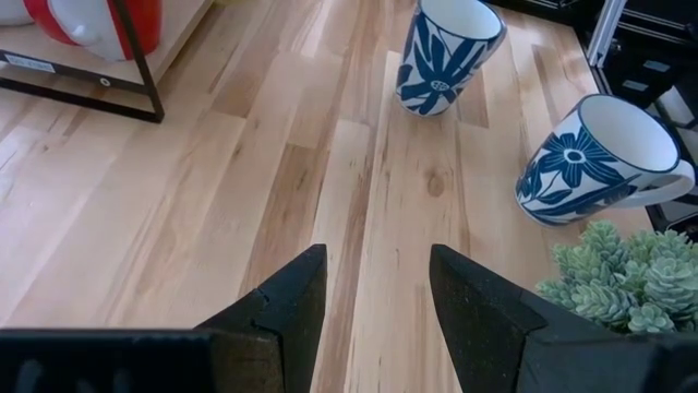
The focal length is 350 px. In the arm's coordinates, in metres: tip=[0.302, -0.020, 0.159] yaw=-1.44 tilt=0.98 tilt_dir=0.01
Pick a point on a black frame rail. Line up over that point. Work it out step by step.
Black frame rail: at (146, 88)
Going straight down, the gripper lands at: (322, 366)
Error right in the picture ~ -0.166 m
Error up in the picture ~ 0.199 m
Picture right, in the arm's axes = (cos(yaw), sin(yaw)) = (cos(-1.44), sin(-1.44)) = (0.130, -0.991)
Picture up, in the arm's axes = (-sin(yaw), cos(yaw)) = (0.991, 0.130)
Move = error right * picture right + error up * picture up = -0.166 * (0.130, -0.991) + 0.199 * (0.991, 0.130) = (0.176, 0.190) m
New position = tip + move = (0.302, -0.020) + (0.176, 0.190) = (0.478, 0.170) m
Length of the move = sqrt(0.176**2 + 0.190**2) = 0.259 m
Already lined up (within 0.02 m)? 0.259 >= 0.02, so no
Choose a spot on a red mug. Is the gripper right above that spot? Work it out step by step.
Red mug: at (79, 22)
Going straight down, the gripper lands at: (322, 366)
Error right in the picture ~ -0.195 m
Error up in the picture ~ 0.196 m
Picture right, in the arm's axes = (cos(yaw), sin(yaw)) = (cos(-1.44), sin(-1.44)) = (0.130, -0.991)
Picture up, in the arm's axes = (-sin(yaw), cos(yaw)) = (0.991, 0.130)
Move = error right * picture right + error up * picture up = -0.195 * (0.130, -0.991) + 0.196 * (0.991, 0.130) = (0.169, 0.219) m
New position = tip + move = (0.302, -0.020) + (0.169, 0.219) = (0.471, 0.199) m
Length of the move = sqrt(0.169**2 + 0.219**2) = 0.277 m
Lined up (within 0.02 m)? 0.277 >= 0.02, so no
